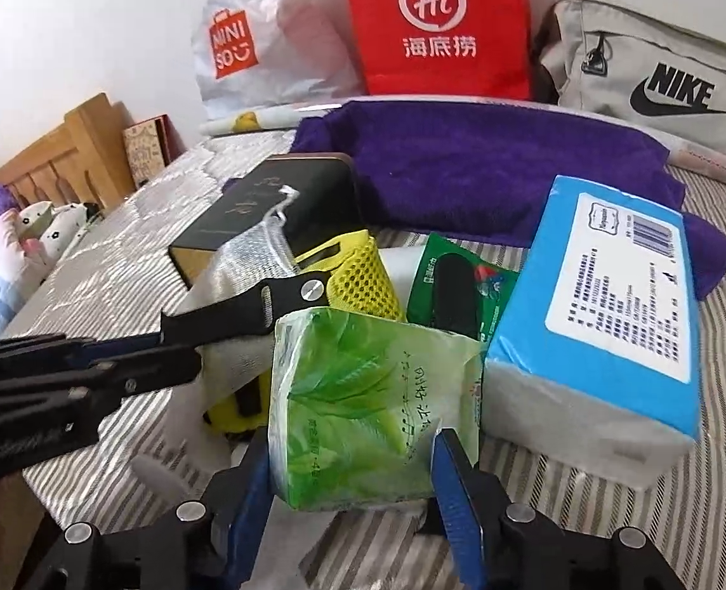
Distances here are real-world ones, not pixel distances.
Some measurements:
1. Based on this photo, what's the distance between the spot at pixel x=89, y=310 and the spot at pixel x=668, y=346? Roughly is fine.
About 42 centimetres.
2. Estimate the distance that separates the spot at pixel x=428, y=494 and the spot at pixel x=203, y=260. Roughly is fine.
About 18 centimetres.
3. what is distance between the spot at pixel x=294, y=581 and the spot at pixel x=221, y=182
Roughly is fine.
About 42 centimetres.
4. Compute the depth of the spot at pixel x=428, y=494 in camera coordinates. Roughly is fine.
About 11 centimetres.
